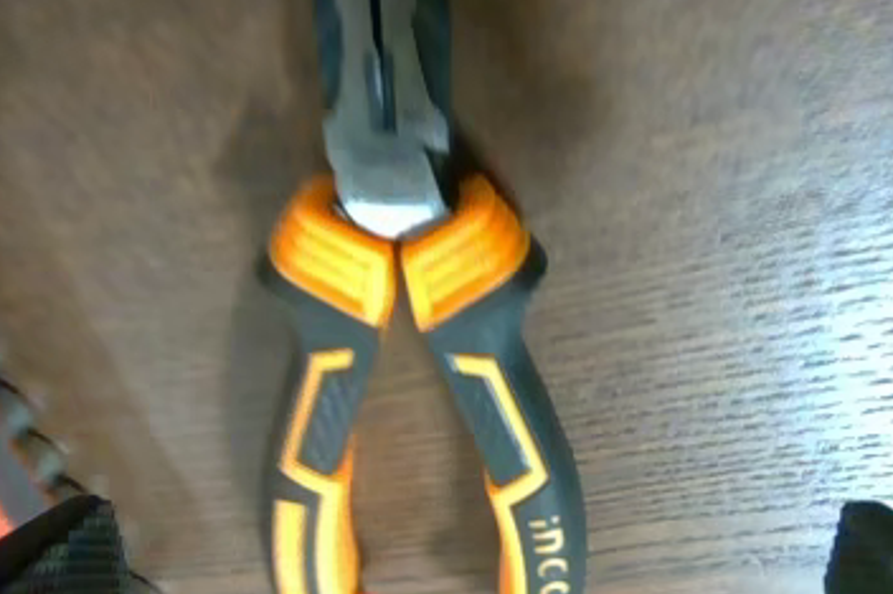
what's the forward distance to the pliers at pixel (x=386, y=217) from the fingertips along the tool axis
It's 3.6 centimeters.
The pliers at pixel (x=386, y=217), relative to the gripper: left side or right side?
Left.
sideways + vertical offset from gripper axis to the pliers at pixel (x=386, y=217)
The gripper should go 1.1 centimeters left and 2.5 centimeters up.
